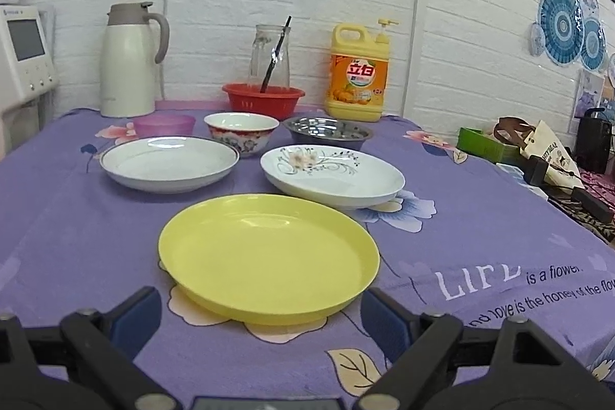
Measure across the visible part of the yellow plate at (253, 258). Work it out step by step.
Real span ≈ 17.1 cm
Opposite edges: (161, 259), (379, 259)
Span in pixels = 379 - 161 = 218 px
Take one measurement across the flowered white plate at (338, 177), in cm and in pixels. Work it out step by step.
Real span ≈ 17.0 cm
Opposite edges: (260, 162), (399, 190)
Span in pixels = sqrt((399 - 260)^2 + (190 - 162)^2) = 142 px
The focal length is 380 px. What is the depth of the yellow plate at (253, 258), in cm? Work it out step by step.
Depth = focal length * real span / span in pixels = 380 * 17.1 / 218 = 29.8 cm
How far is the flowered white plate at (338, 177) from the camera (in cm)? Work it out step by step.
Depth = focal length * real span / span in pixels = 380 * 17.0 / 142 = 45.5 cm
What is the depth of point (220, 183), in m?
0.459
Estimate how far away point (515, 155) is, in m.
0.892
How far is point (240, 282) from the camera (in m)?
0.283
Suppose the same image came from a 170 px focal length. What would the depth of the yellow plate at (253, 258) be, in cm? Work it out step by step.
Depth = focal length * real span / span in pixels = 170 * 17.1 / 218 = 13.3 cm
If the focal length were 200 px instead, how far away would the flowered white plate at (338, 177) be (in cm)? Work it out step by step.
Depth = focal length * real span / span in pixels = 200 * 17.0 / 142 = 23.9 cm
